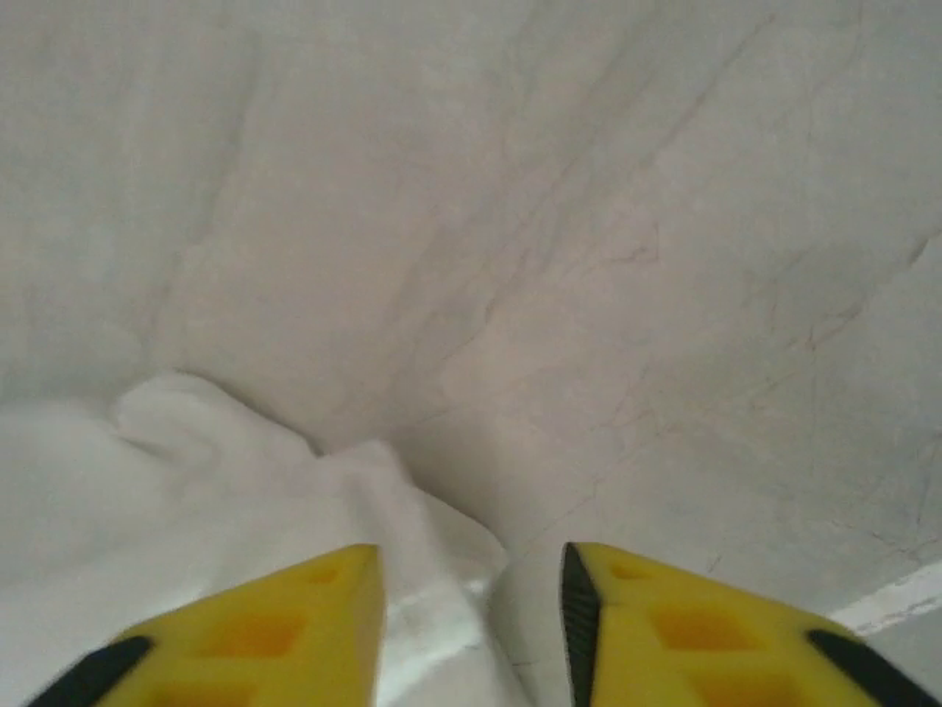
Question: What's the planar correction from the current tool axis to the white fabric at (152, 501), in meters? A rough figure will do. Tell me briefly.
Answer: You'd move 0.15 m left and 0.11 m down.

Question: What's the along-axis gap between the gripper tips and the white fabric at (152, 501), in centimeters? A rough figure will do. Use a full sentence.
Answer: To be level with the white fabric at (152, 501), the gripper must still advance 14 cm.

